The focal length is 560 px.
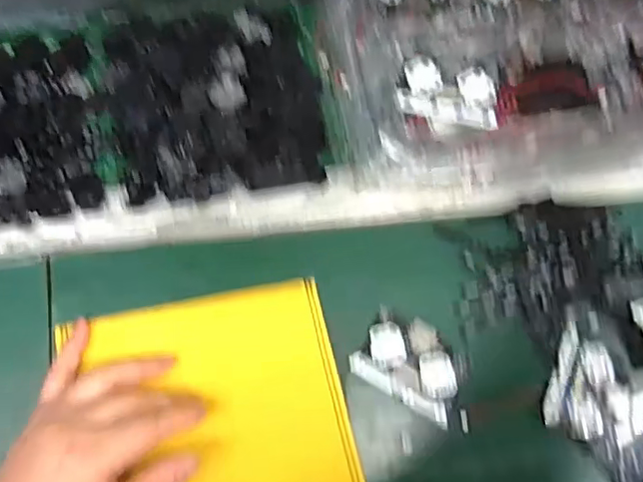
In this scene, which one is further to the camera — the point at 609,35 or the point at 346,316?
the point at 609,35

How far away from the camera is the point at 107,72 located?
381mm

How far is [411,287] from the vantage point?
0.395 m

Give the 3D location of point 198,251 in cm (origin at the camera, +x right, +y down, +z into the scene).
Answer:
(-8.5, 0.7, 37.2)

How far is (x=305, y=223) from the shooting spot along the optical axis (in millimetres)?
392

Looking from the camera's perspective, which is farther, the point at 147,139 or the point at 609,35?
the point at 609,35

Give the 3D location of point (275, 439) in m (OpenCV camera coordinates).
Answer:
(-0.031, 0.123, 0.352)

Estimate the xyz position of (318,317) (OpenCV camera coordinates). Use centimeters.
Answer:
(-0.5, 5.0, 37.6)

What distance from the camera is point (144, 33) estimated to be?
0.380 m

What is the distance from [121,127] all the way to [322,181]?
0.145 m

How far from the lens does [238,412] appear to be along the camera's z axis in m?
0.350

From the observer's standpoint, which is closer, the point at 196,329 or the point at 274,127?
the point at 196,329

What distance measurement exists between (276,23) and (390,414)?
0.286 metres

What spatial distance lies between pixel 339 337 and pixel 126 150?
18.9 centimetres

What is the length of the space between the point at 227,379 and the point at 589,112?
294 millimetres

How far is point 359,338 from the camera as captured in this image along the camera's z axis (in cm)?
37.9

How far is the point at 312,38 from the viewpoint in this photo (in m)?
0.423

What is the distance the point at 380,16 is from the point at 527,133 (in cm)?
12.3

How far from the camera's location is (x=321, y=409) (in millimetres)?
361

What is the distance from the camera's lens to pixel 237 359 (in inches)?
14.04

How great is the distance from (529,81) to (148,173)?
26.2cm
